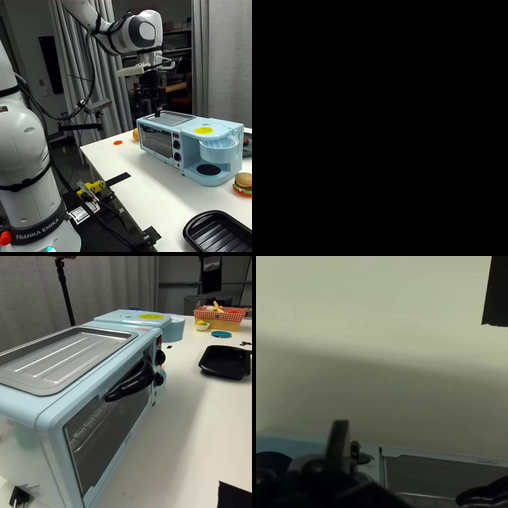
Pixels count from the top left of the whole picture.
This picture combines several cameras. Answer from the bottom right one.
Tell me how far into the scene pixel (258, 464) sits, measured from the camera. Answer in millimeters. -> Roughly 416 millimeters.
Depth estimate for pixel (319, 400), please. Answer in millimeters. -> Roughly 444 millimeters from the viewpoint.
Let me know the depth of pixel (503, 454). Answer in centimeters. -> Somewhere near 45.6 centimeters.
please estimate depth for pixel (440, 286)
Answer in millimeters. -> I'd estimate 423 millimeters.
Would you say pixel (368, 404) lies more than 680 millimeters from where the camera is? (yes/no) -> No.
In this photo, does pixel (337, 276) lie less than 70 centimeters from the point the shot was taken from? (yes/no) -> Yes.
